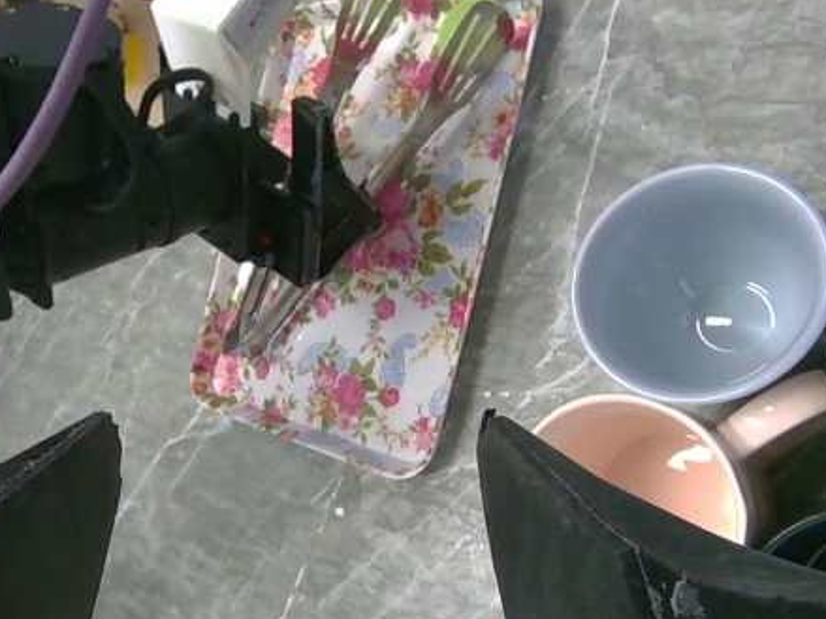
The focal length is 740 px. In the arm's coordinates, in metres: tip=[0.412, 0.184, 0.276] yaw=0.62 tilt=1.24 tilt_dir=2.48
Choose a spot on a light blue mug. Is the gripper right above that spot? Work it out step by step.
Light blue mug: at (710, 268)
Where the gripper would land: (668, 486)
Offset right in the image ≈ 0.037 m
Offset up in the image ≈ 0.086 m
Image right, in the arm's axes = (cos(yaw), sin(yaw)) = (cos(0.62), sin(0.62)) = (0.814, 0.581)
Image up, in the arm's axes = (-sin(yaw), cos(yaw)) = (-0.581, 0.814)
Move = offset right * image right + offset up * image up = 0.037 * (0.814, 0.581) + 0.086 * (-0.581, 0.814) = (-0.020, 0.092) m
Goal = tip + move = (0.412, 0.184) + (-0.020, 0.092) = (0.392, 0.276) m
Length of the move = sqrt((-0.020)^2 + 0.092^2) = 0.094 m
Lined up (within 0.02 m)? 0.094 >= 0.02, so no
